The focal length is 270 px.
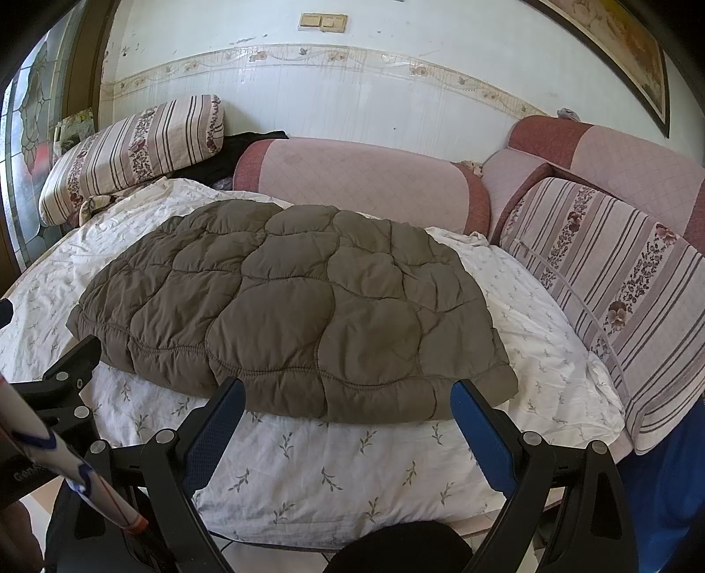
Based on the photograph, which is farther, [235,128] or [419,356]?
[235,128]

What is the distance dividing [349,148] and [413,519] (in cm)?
87.3

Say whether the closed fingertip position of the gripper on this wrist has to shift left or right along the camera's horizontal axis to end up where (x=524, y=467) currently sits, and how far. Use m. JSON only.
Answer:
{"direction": "right", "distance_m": 0.051}

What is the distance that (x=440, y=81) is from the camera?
28.42 inches

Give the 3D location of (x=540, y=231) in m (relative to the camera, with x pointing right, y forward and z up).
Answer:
(0.541, 0.603, 0.203)

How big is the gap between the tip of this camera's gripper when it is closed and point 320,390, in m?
0.096

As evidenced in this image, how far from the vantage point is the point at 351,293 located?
0.276m

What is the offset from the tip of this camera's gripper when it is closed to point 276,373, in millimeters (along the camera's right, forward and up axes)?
(-60, 83, -21)

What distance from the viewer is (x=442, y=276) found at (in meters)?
0.353

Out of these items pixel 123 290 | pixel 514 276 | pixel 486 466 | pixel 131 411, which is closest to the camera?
pixel 486 466

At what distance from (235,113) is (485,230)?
101.6cm

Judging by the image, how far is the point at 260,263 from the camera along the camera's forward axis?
0.282m

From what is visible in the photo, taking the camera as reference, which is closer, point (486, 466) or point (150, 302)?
point (486, 466)

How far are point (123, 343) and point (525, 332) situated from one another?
23.96 inches

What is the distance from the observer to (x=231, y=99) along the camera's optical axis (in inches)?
29.66

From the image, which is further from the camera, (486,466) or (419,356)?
(419,356)

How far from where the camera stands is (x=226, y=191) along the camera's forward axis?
0.697 metres

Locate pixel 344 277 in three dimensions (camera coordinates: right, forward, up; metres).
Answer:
(-0.004, 0.287, 0.028)

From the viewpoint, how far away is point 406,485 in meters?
0.208

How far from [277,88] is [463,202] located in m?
0.790

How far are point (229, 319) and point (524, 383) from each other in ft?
1.284

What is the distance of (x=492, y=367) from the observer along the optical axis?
0.242m

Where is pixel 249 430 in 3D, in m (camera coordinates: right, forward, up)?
(-0.095, 0.226, -0.121)

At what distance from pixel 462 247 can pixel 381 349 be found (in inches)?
22.88

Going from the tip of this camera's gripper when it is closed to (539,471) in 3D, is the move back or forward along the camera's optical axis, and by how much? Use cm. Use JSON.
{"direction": "back", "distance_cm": 7.9}

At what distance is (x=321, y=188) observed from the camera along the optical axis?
70.4 centimetres

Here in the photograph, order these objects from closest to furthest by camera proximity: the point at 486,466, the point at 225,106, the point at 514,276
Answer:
the point at 486,466 < the point at 514,276 < the point at 225,106
